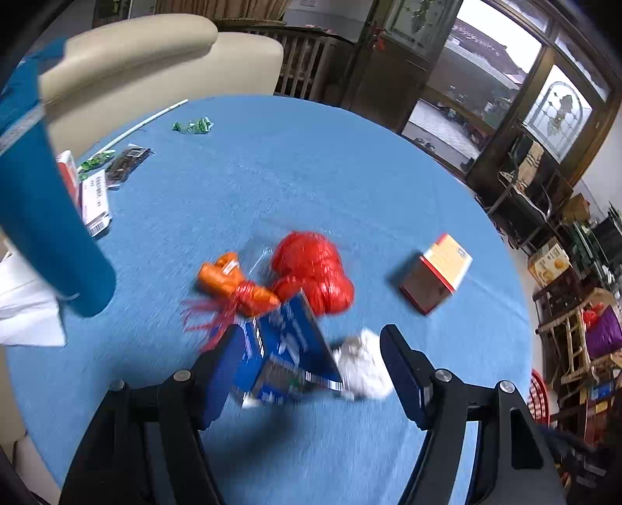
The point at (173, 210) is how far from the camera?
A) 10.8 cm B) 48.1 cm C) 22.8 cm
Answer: C) 22.8 cm
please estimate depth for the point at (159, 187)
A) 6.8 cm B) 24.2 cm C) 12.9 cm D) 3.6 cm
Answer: B) 24.2 cm
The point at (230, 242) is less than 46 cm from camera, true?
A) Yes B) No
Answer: A) Yes
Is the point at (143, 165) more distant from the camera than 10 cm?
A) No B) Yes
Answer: B) Yes
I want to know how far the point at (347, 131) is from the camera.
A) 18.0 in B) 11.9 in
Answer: A) 18.0 in
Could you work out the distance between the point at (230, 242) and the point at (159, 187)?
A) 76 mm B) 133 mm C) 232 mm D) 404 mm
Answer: B) 133 mm
